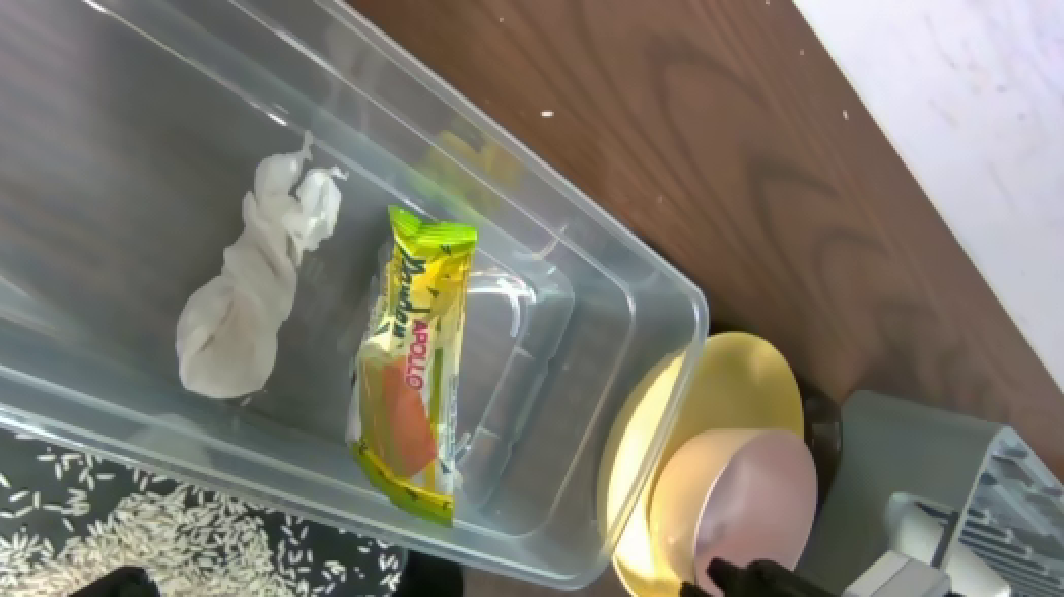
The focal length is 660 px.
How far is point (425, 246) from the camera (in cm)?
28.2
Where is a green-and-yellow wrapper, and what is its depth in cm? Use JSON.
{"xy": [409, 366], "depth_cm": 25.9}
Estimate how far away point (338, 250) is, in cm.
29.2
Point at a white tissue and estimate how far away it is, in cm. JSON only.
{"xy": [250, 295], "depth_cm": 24.8}
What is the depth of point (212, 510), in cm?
28.3
